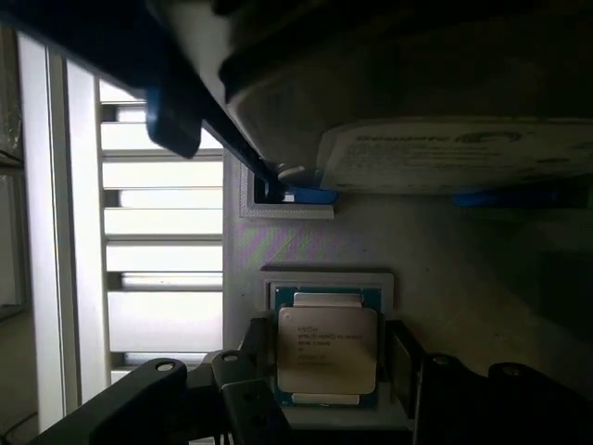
Grasp planning: width of the small square silvery-grey cpu at column 326, row 342? Write numbers in words. Four centimetres.
